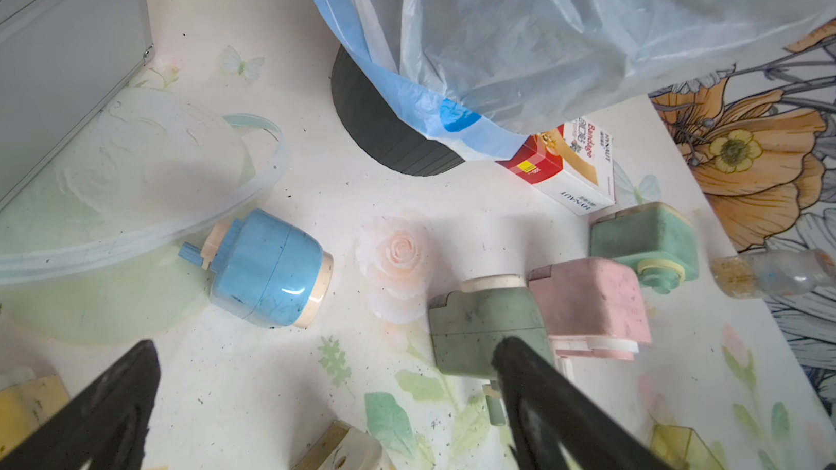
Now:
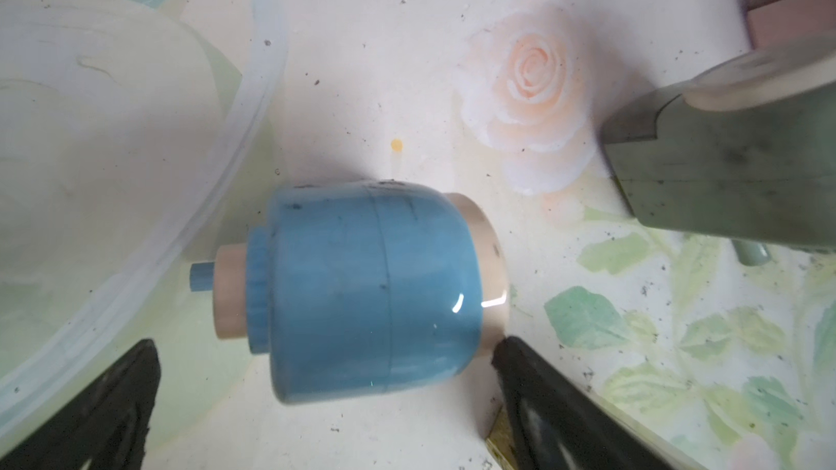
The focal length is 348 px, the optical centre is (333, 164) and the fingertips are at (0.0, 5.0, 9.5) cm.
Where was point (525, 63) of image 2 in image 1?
[398, 244]
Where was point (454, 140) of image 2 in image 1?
[347, 262]
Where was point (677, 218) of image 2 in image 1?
[451, 362]
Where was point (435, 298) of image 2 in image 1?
[291, 283]
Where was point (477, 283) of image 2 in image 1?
[312, 287]
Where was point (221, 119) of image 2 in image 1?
[235, 188]
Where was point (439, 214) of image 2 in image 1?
[313, 248]
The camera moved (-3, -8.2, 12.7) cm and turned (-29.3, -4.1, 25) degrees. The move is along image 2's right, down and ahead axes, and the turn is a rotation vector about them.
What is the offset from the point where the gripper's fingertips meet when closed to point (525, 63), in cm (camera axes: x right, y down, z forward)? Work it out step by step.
Same point in image 1: (398, 244)
Lens distortion: small
Corrected for the turn = (398, 244) rotated by (29.3, 4.1, -25) degrees = (416, 24)
Disparity in x = 416 - 525 = -109 px
Pixels from centre = 416 - 333 = 83 px
Depth = (focal length * move right - pixels from centre * move ahead) / disparity = (348 * (-3) - 83 * 12.7) / (-109) = (-1044 - 1054.1) / (-109) = -2098.1 / (-109) = 19.2 cm
Right of the camera ≈ 10.7 cm
Down from the camera ≈ -5.2 cm
Offset = (right, down, depth) - fingertips = (10.7, -5.2, 19.2) - (0.0, 5.0, 9.5) = (10.7, -10.2, 9.7) cm
Between the fingers? no
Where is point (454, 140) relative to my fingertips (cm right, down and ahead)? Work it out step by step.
Same point in image 1: (347, 262)
Lens distortion: small
Corrected for the turn = (347, 262) rotated by (29.3, 4.1, -25) degrees = (373, 65)
Disparity in x = 373 - 454 = -81 px
Pixels from centre = 373 - 333 = 40 px
Depth = (focal length * move right - pixels from centre * move ahead) / disparity = (348 * (-3) - 40 * 12.7) / (-81) = (-1044 - 508) / (-81) = -1552 / (-81) = 19.2 cm
Right of the camera = (x - centre x) * depth / focal length = (454 - 333) * 19.2 / 348 = 6.7 cm
Down from the camera = (y - centre y) * depth / focal length = (140 - 164) * 19.2 / 348 = -1.3 cm
Offset = (right, down, depth) - fingertips = (6.7, -1.3, 19.2) - (0.0, 5.0, 9.5) = (6.7, -6.3, 9.7) cm
Between the fingers? no
